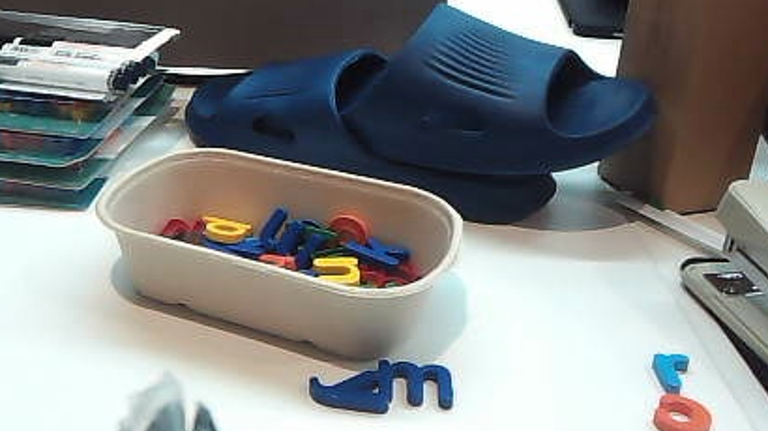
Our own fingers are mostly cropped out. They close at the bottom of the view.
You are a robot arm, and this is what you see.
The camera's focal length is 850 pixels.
Looking at this frame, how far are the fingertips from the blue slipper at <474, 98>?
446 mm

